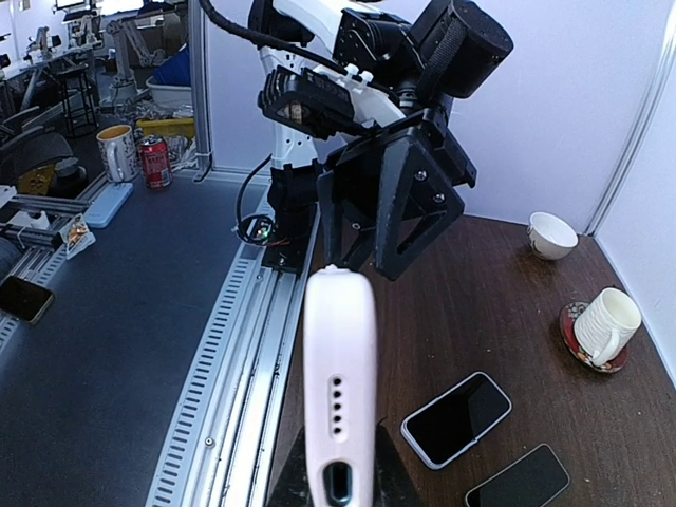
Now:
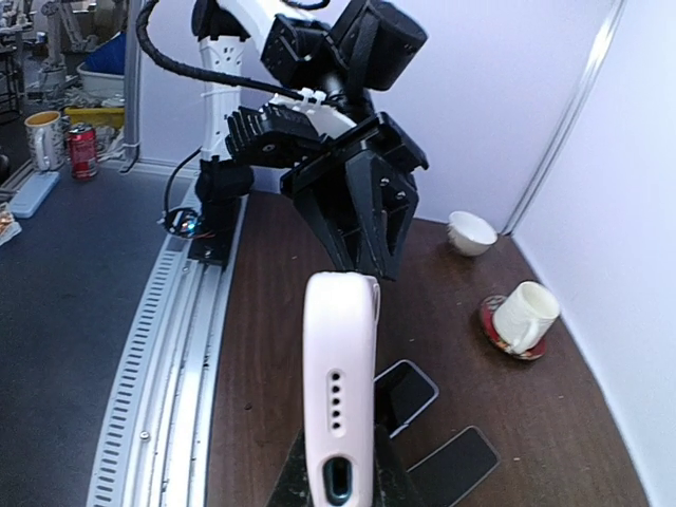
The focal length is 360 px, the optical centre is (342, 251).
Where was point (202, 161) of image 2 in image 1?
[273, 169]
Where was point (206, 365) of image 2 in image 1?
[276, 374]
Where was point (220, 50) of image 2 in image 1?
[282, 57]
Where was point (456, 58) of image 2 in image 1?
[527, 50]
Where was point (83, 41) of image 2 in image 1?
[151, 56]
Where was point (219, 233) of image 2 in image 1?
[293, 241]
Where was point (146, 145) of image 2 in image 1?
[219, 153]
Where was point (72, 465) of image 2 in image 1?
[135, 466]
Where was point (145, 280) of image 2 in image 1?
[218, 288]
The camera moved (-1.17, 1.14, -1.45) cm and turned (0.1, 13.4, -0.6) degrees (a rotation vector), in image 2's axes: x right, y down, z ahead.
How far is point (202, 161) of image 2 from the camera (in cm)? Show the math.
In image 1: (273, 169)
Lens distortion: too large to triangulate
Estimated depth ≈ 52.6 cm
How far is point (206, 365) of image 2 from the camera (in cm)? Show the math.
In image 1: (276, 374)
Lens distortion: too large to triangulate
Estimated depth ≈ 42.2 cm
